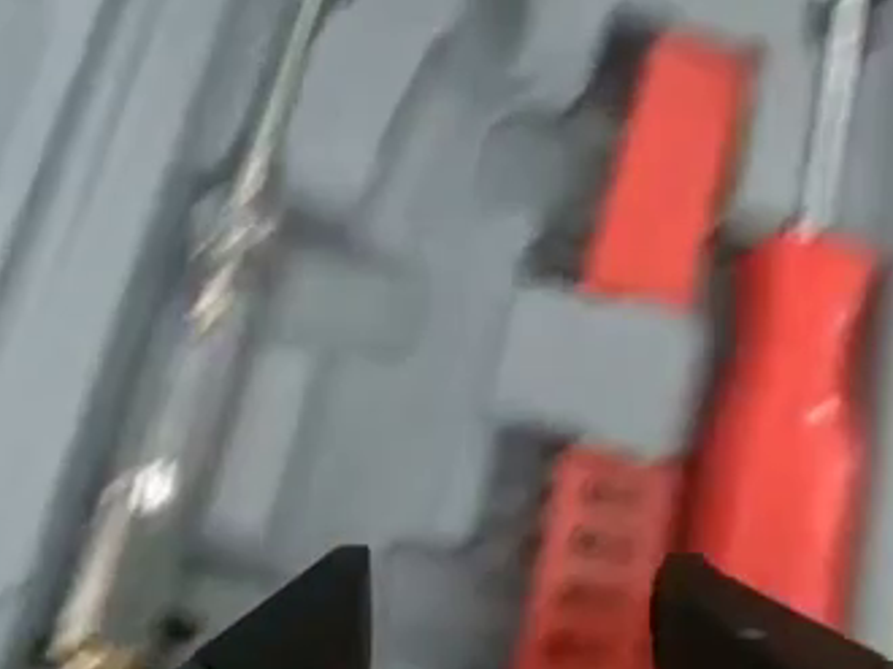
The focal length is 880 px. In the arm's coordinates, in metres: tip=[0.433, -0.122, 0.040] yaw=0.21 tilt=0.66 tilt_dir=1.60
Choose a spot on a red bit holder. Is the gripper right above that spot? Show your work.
Red bit holder: pixel (583, 597)
Going straight down, the gripper lands at: (488, 613)
Offset right in the picture ≈ 0.013 m
Offset up in the picture ≈ 0.001 m
Picture right, in the arm's axes = (cos(yaw), sin(yaw)) = (cos(0.21), sin(0.21)) = (0.978, 0.208)
Picture up, in the arm's axes = (-sin(yaw), cos(yaw)) = (-0.208, 0.978)
Move = offset right × picture right + offset up × picture up = 0.013 × (0.978, 0.208) + 0.001 × (-0.208, 0.978) = (0.013, 0.004) m
Target = tip + move = (0.433, -0.122) + (0.013, 0.004) = (0.446, -0.118) m
Length of the move = √(0.013² + 0.004²) = 0.014 m
Lined up (within 0.02 m)? 0.014 < 0.02, so yes
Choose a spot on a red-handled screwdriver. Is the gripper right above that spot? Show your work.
Red-handled screwdriver: pixel (799, 353)
Going straight down, the gripper lands at: (488, 613)
Offset right in the picture ≈ 0.046 m
Offset up in the picture ≈ 0.036 m
Picture right, in the arm's axes = (cos(yaw), sin(yaw)) = (cos(0.21), sin(0.21)) = (0.978, 0.208)
Picture up, in the arm's axes = (-sin(yaw), cos(yaw)) = (-0.208, 0.978)
Move = offset right × picture right + offset up × picture up = 0.046 × (0.978, 0.208) + 0.036 × (-0.208, 0.978) = (0.037, 0.045) m
Target = tip + move = (0.433, -0.122) + (0.037, 0.045) = (0.470, -0.077) m
Length of the move = √(0.037² + 0.045²) = 0.058 m
Lined up (within 0.02 m)? 0.058 ≥ 0.02, so no
